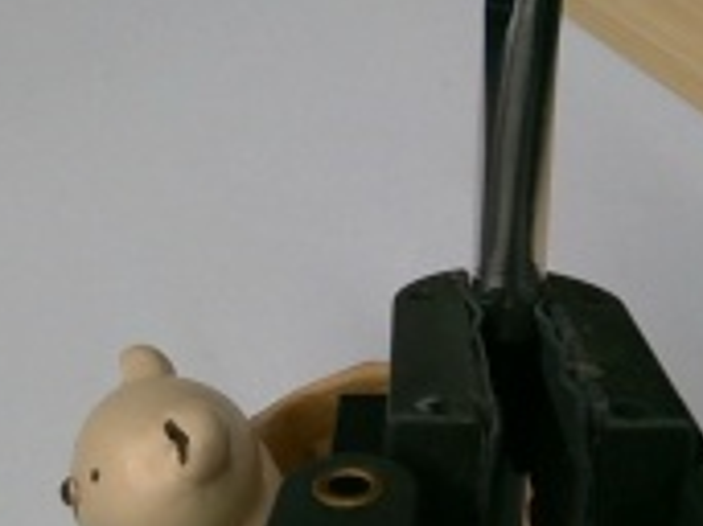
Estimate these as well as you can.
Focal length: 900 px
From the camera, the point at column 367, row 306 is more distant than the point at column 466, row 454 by 179 millimetres.
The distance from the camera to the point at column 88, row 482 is 119 millimetres.
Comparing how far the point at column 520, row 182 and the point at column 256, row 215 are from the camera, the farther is the point at column 256, row 215.
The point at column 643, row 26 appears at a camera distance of 334 millimetres.
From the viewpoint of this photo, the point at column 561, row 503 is 79 millimetres away.
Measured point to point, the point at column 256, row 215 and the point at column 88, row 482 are 173 millimetres apart.
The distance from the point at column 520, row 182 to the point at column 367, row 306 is 161 millimetres.
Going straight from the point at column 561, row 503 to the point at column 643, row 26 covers 292 millimetres.
